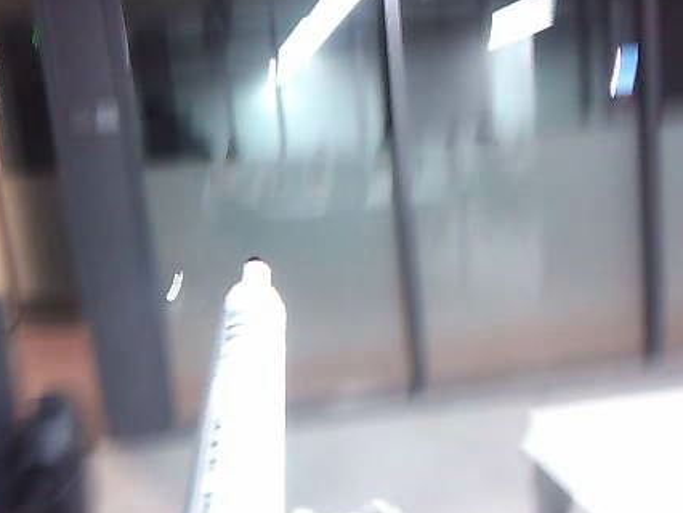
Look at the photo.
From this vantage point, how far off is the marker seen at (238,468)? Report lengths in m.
0.10 meters

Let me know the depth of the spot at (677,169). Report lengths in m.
3.14 meters

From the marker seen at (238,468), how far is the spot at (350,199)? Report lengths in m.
2.88 meters

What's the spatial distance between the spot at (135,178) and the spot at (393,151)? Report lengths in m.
1.03 meters

